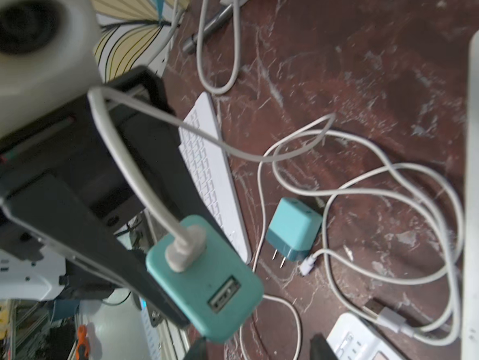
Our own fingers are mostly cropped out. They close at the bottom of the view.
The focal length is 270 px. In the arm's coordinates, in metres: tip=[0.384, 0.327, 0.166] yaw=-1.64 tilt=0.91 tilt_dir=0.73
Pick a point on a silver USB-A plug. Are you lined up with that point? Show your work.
Silver USB-A plug: at (390, 316)
Going straight down, the gripper lands at: (399, 284)
Offset right in the picture ≈ -0.006 m
Offset up in the picture ≈ -0.021 m
Picture right, in the arm's axes = (cos(yaw), sin(yaw)) = (cos(-1.64), sin(-1.64)) = (-0.069, -0.998)
Picture up, in the arm's axes = (-sin(yaw), cos(yaw)) = (0.998, -0.069)
Move = offset right × picture right + offset up × picture up = -0.006 × (-0.069, -0.998) + (-0.021) × (0.998, -0.069) = (-0.021, 0.007) m
Target = tip + move = (0.384, 0.327) + (-0.021, 0.007) = (0.363, 0.334) m
Length of the move = √((-0.021)² + 0.007²) = 0.022 m
Lined up (within 0.02 m)? 0.022 ≥ 0.02, so no
